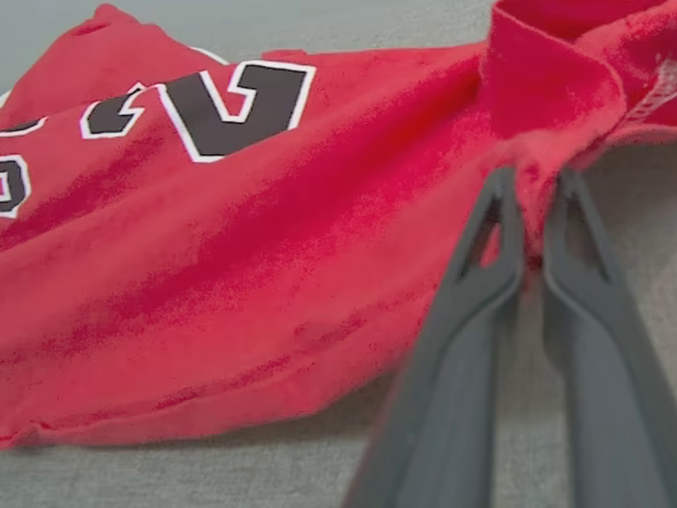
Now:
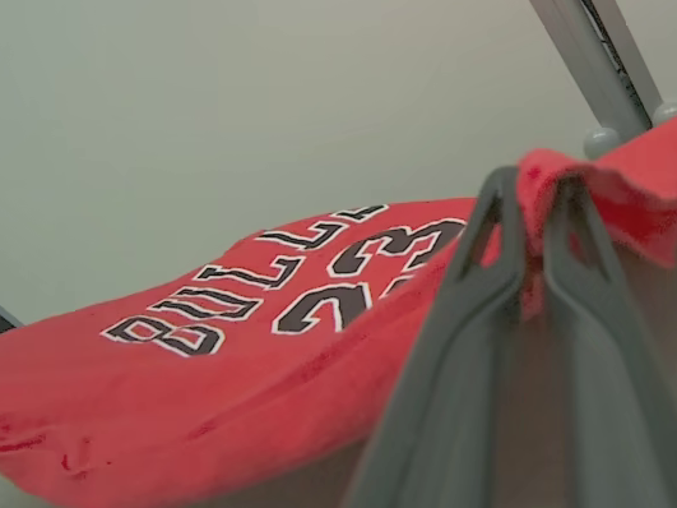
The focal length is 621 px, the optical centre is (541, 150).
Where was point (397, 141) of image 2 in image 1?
out of view
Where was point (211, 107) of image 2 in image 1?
out of view
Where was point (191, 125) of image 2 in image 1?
out of view
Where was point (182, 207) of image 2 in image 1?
out of view
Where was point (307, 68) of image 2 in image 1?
out of view
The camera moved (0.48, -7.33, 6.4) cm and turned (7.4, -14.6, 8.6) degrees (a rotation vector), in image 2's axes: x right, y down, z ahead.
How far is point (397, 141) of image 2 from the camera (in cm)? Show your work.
Same point in image 1: out of view, so can't triangulate
Estimated depth ~ 63.4 cm
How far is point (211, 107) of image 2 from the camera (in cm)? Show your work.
Same point in image 1: out of view, so can't triangulate
Estimated depth ~ 64.4 cm
